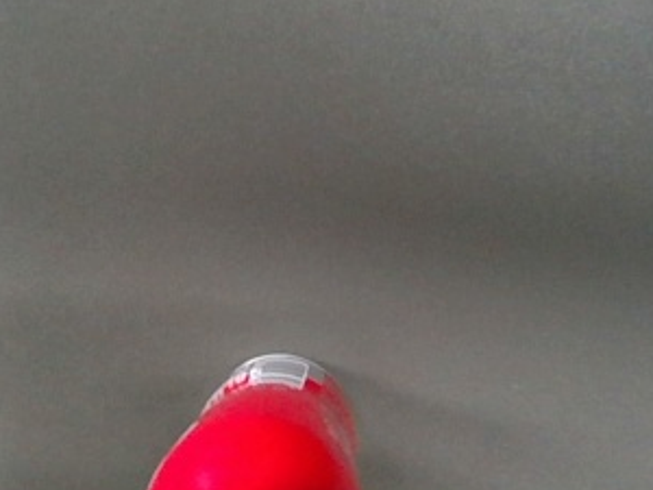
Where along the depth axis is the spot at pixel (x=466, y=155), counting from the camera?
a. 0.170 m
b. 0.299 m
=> b. 0.299 m
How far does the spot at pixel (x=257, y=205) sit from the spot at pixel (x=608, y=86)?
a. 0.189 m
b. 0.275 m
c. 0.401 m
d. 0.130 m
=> d. 0.130 m
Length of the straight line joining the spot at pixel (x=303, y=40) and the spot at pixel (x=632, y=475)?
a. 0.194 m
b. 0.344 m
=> a. 0.194 m
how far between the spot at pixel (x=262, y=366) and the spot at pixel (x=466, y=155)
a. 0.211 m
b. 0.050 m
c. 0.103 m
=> c. 0.103 m
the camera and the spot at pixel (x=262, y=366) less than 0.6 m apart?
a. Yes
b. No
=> a. Yes
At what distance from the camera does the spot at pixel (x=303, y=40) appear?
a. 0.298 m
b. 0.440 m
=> a. 0.298 m
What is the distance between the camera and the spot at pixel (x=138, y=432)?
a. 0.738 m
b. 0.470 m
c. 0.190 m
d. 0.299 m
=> d. 0.299 m
